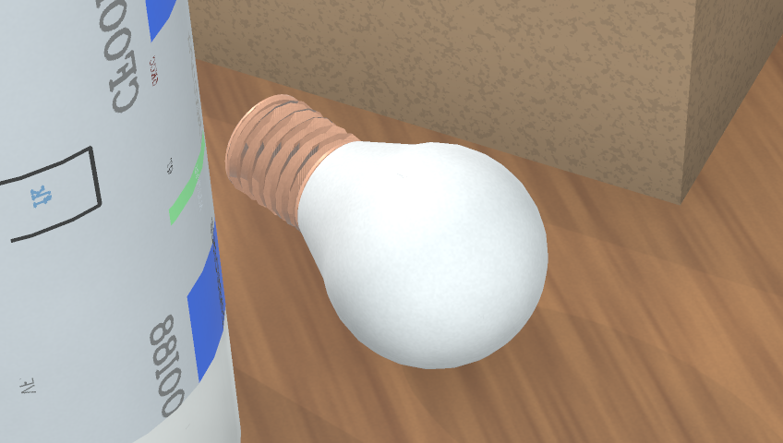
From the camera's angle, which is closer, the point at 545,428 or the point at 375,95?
the point at 545,428

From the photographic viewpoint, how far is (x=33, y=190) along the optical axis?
0.367 meters

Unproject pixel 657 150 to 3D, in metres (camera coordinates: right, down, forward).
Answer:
(0.063, -0.017, 0.514)

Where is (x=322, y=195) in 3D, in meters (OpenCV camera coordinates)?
(-0.015, -0.006, 0.475)

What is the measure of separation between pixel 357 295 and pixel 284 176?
0.136ft

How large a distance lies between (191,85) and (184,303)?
44 mm

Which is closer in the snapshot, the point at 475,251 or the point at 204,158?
the point at 204,158

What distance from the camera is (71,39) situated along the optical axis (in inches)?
13.91

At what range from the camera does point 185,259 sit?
409mm

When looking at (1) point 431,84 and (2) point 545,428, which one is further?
(1) point 431,84

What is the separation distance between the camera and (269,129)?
1.626 feet

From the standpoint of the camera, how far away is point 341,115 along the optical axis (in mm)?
551

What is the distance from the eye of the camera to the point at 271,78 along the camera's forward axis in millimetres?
562

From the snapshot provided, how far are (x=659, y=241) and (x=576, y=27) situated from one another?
0.181 ft

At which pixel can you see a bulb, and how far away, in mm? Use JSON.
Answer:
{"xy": [399, 232], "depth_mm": 454}

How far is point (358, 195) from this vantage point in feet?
1.520

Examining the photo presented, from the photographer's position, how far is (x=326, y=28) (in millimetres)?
540

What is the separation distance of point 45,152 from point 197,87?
1.90 inches
